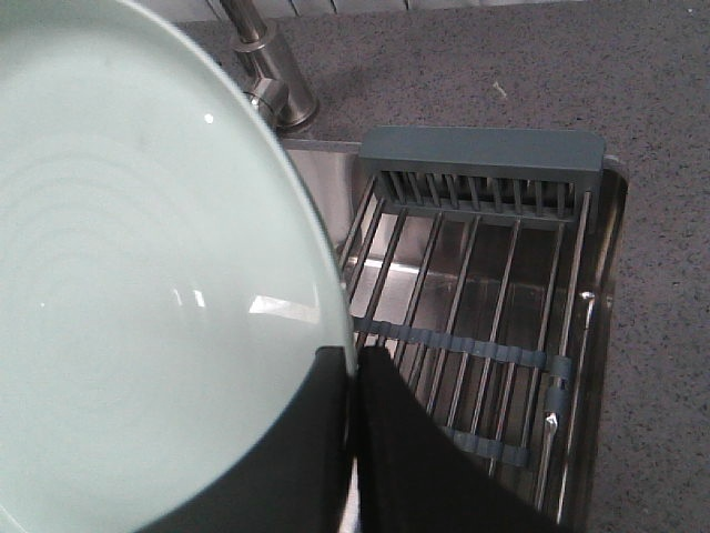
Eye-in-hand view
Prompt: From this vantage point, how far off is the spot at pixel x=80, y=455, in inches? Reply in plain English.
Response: Seen from the camera, the spot at pixel x=80, y=455 lies at a depth of 6.9 in.

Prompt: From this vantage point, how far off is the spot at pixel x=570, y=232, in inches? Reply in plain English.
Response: Seen from the camera, the spot at pixel x=570, y=232 lies at a depth of 17.4 in.

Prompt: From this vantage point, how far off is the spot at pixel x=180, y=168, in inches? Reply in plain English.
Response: Seen from the camera, the spot at pixel x=180, y=168 lies at a depth of 6.3 in.

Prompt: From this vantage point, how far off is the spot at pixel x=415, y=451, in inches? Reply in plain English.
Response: Seen from the camera, the spot at pixel x=415, y=451 lies at a depth of 3.0 in.

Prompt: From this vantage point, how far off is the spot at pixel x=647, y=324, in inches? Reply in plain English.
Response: Seen from the camera, the spot at pixel x=647, y=324 lies at a depth of 13.1 in.

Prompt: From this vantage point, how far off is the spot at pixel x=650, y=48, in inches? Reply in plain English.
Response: Seen from the camera, the spot at pixel x=650, y=48 lies at a depth of 17.5 in.

